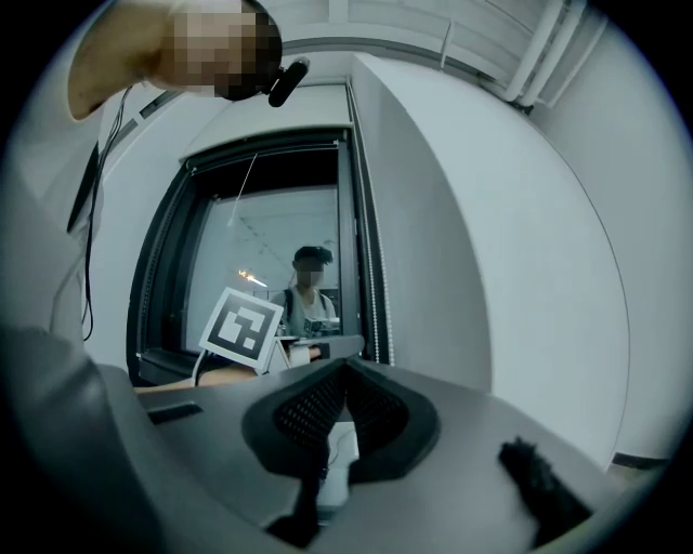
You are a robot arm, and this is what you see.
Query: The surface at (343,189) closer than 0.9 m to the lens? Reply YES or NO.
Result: YES.
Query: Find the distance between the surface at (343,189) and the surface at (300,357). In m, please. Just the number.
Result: 0.409
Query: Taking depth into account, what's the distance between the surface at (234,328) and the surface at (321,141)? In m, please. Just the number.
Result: 0.624
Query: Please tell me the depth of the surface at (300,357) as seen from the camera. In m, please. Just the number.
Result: 0.159
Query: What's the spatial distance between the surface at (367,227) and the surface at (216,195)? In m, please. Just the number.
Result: 0.743
